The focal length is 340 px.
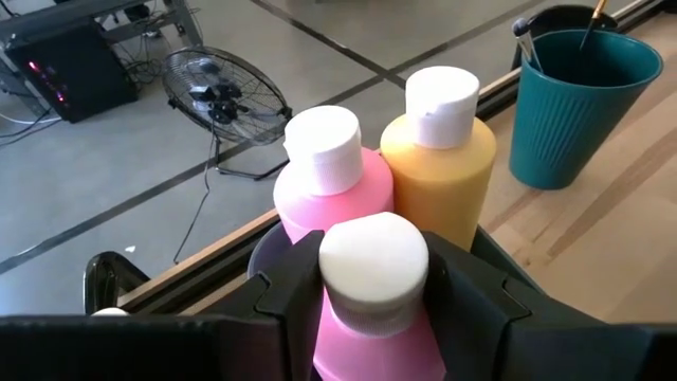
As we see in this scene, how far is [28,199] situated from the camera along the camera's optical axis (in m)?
1.726

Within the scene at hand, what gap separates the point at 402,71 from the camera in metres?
2.114

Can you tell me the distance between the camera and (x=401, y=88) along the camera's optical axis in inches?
78.06

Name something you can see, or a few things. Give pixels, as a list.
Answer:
- pink squeeze bottle [377, 338]

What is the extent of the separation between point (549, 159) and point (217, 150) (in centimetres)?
170.6

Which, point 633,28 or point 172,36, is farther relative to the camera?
point 172,36

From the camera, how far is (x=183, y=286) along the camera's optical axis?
0.853 feet

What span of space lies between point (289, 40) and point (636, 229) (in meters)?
2.738

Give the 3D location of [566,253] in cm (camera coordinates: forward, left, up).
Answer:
(25.0, -16.6, -4.4)

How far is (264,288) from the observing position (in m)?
0.068

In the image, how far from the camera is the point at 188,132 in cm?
194.4

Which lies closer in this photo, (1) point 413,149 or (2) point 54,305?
(1) point 413,149

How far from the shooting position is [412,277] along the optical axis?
8.3 cm

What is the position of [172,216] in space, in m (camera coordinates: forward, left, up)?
(1.517, 0.746, -0.102)

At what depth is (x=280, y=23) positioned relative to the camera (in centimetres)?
288.7

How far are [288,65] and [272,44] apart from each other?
40.3 centimetres

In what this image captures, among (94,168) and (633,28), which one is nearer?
(633,28)

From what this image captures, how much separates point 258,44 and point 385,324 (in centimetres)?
291.0
